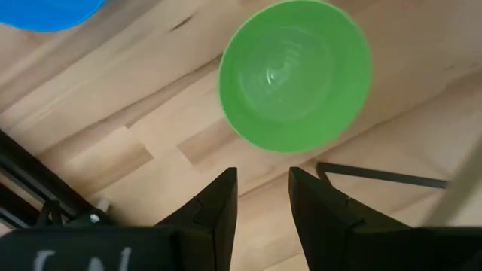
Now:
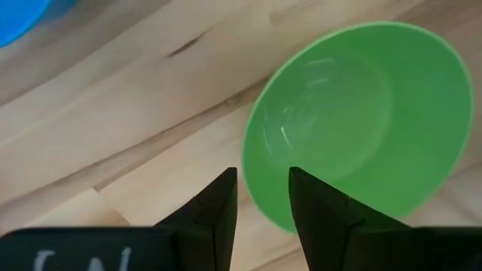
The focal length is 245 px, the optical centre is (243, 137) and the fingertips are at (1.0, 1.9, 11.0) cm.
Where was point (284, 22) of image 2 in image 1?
[249, 3]
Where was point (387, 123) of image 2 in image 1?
[329, 77]
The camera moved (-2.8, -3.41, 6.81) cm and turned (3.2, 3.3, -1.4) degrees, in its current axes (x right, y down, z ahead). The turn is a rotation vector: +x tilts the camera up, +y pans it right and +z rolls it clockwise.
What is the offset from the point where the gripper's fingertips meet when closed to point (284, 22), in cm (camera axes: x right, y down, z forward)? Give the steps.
Same point in image 1: (249, 3)
Lens distortion: small
Without the rotation = (249, 3) rotated by (-3.2, -3.3, 1.4) degrees = (238, 20)
Disparity in x = 238 - 284 = -46 px
Pixels from centre = 238 - 243 = -5 px
Depth = (focal length * move right - pixels from centre * move ahead) / disparity = (245 * (-2.8) - (-5) * 6.81) / (-46) = (-686 - (-34.05)) / (-46) = -651.95 / (-46) = 14.2 cm
Right of the camera = (x - centre x) * depth / focal length = (284 - 243) * 14.2 / 245 = 2.4 cm
Down from the camera = (y - centre y) * depth / focal length = (22 - 137) * 14.2 / 245 = -6.7 cm
From the fingertips = (right, down, depth) - fingertips = (2.4, -6.7, 14.2) - (1.0, 1.9, 11.0) = (1.4, -8.6, 3.2) cm
Would the fingertips close on that exact spot? no
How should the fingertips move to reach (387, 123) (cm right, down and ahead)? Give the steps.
Same point in image 1: (329, 77)
Lens distortion: small
Without the rotation = (329, 77) rotated by (-3.2, -3.3, 1.4) degrees = (314, 94)
Disparity in x = 314 - 387 = -73 px
Pixels from centre = 314 - 243 = 71 px
Depth = (focal length * move right - pixels from centre * move ahead) / disparity = (245 * (-2.8) - 71 * 6.81) / (-73) = (-686 - 483.51) / (-73) = -1169.51 / (-73) = 16.0 cm
Right of the camera = (x - centre x) * depth / focal length = (387 - 243) * 16.0 / 245 = 9.4 cm
Down from the camera = (y - centre y) * depth / focal length = (123 - 137) * 16.0 / 245 = -0.9 cm
From the fingertips = (right, down, depth) - fingertips = (9.4, -0.9, 16.0) - (1.0, 1.9, 11.0) = (8.4, -2.8, 5.0) cm
Would the fingertips close on that exact spot? no
